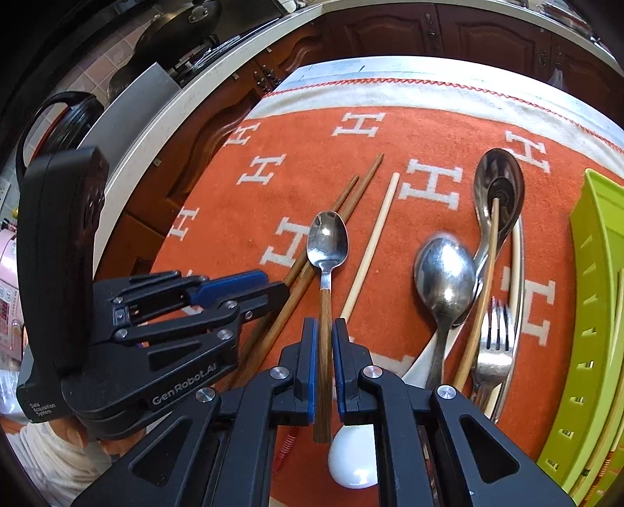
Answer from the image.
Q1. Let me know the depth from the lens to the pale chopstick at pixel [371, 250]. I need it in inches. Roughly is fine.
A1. 6 in

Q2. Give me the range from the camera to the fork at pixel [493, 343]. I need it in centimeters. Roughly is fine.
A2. 10 cm

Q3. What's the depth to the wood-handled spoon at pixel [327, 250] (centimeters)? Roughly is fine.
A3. 15 cm

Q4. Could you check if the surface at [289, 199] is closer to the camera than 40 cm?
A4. Yes

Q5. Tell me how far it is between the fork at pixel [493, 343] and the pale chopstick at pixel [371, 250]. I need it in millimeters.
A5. 98 mm

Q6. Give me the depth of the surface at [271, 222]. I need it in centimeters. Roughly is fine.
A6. 20 cm

